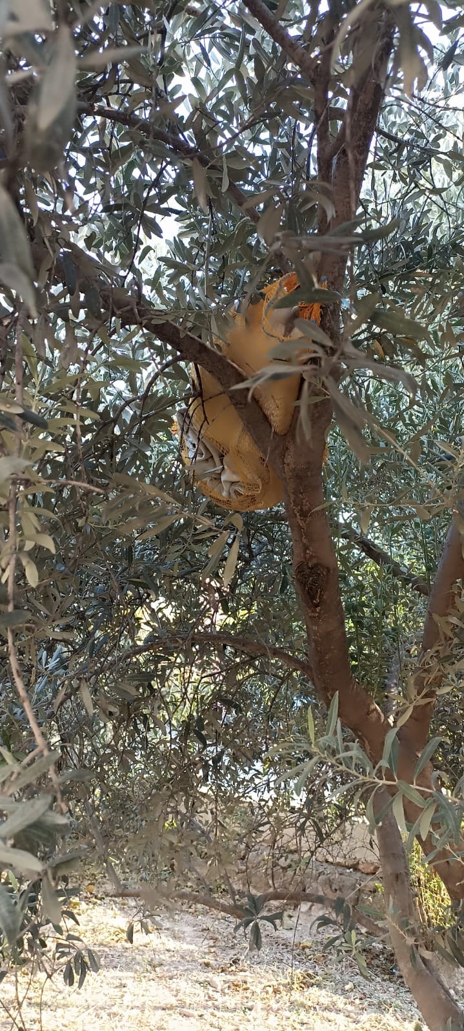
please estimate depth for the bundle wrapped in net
1.72 metres
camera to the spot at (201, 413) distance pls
1.74 metres
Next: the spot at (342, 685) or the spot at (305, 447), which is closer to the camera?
the spot at (305, 447)
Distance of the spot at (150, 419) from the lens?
1.75 metres
